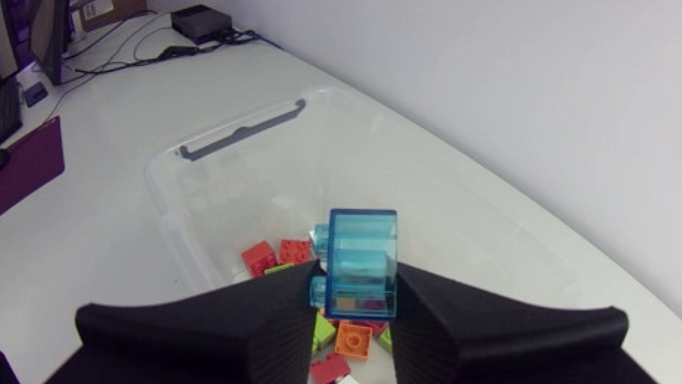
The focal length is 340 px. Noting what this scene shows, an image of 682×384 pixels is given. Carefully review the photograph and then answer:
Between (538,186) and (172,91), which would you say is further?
(172,91)

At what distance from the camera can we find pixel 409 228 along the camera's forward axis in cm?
28.3

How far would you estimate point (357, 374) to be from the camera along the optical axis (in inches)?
11.30

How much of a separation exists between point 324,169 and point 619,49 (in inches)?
15.35

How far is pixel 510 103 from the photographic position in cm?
43.7

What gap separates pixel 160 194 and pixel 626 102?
0.50 m

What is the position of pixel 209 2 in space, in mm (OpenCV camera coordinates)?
(-468, -654, 966)

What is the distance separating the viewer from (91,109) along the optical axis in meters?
0.57

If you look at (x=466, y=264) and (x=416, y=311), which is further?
(x=466, y=264)

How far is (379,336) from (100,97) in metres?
0.75

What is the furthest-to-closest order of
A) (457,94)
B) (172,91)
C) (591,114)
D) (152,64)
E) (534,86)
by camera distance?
(152,64) > (172,91) > (457,94) > (534,86) > (591,114)

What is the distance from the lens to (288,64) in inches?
28.34

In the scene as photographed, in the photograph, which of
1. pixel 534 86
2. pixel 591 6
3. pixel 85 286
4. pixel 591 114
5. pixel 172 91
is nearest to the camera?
pixel 591 6

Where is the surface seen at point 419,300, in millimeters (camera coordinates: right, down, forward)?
(16, 22, 65)

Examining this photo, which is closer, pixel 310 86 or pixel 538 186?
pixel 538 186

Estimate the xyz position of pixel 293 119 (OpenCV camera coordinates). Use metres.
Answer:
(-0.043, -0.064, 0.293)

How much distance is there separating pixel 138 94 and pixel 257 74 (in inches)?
10.79

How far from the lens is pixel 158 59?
2.375 ft

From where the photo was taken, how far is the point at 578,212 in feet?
1.39

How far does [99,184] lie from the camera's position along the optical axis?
43.2 centimetres

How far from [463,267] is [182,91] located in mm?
627

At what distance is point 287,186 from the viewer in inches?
12.88

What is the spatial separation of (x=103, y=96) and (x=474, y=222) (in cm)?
79.0
